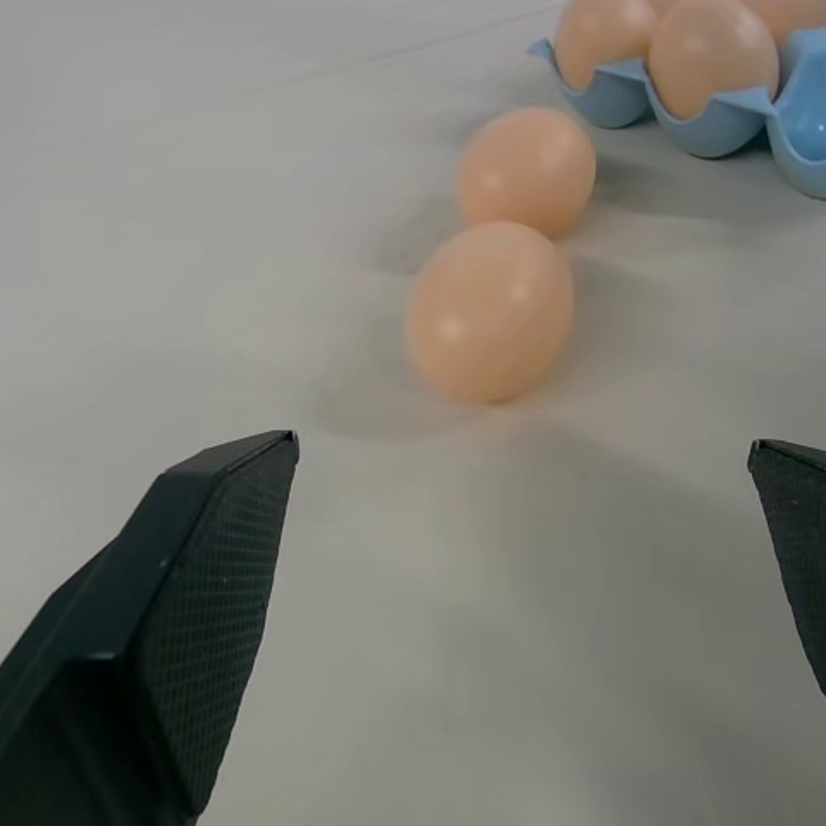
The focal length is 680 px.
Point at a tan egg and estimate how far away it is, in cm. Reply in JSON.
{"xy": [491, 308], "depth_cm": 15.7}
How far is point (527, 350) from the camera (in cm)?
16.0
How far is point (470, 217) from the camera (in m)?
0.21
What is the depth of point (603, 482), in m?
0.14
